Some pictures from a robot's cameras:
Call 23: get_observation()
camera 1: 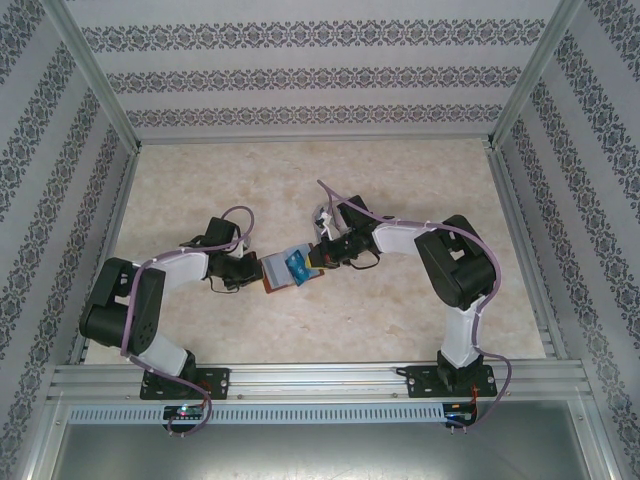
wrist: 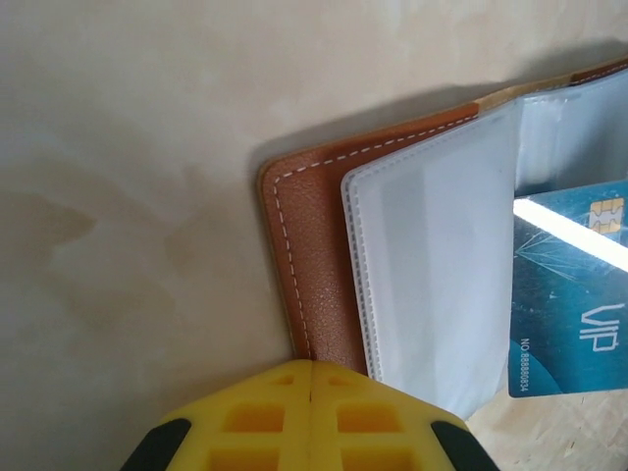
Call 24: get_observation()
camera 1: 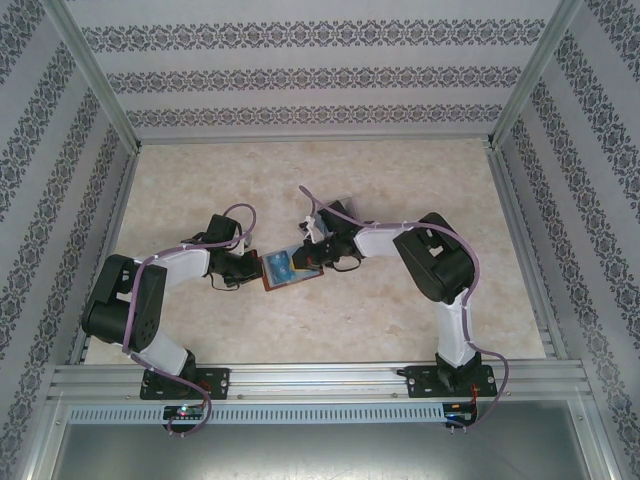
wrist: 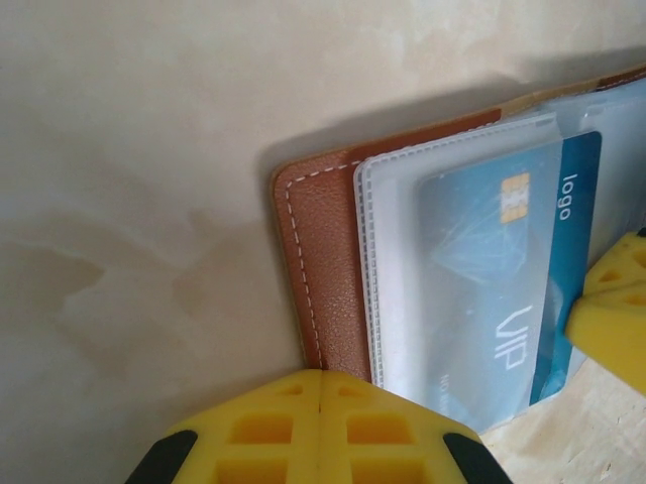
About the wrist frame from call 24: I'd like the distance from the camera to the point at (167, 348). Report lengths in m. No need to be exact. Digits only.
0.07
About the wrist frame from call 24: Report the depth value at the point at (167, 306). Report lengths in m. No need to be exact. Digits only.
0.07
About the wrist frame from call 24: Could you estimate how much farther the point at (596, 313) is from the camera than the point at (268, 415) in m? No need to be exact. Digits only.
0.04
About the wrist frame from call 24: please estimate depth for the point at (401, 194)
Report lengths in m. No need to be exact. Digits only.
0.08
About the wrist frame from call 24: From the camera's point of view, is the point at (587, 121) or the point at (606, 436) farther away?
point at (606, 436)
